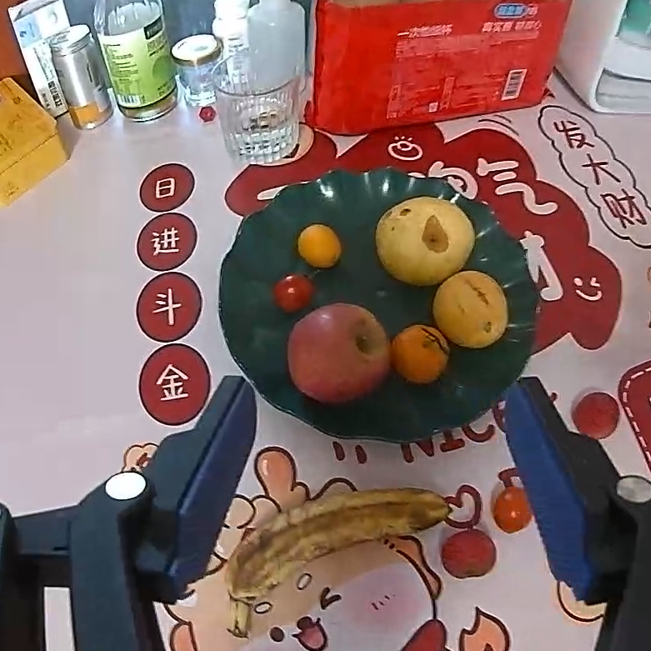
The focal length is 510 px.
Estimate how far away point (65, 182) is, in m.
0.46
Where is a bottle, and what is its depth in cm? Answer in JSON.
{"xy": [128, 11], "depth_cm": 42.2}
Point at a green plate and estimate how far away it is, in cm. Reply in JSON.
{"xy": [351, 202], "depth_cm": 43.9}
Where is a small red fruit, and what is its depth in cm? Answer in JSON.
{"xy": [467, 553], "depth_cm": 26.4}
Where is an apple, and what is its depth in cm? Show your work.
Pixel: (337, 346)
Edges: (288, 357), (388, 348)
Apparent span = sqrt((388 - 288)**2 + (357 - 348)**2) = 100 px
True span ~ 6.4 cm
Depth = focal length * true span / apparent span = 510 * 6.4 / 100 = 32.6 cm
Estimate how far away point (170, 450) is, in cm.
8.9
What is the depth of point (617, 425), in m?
0.35
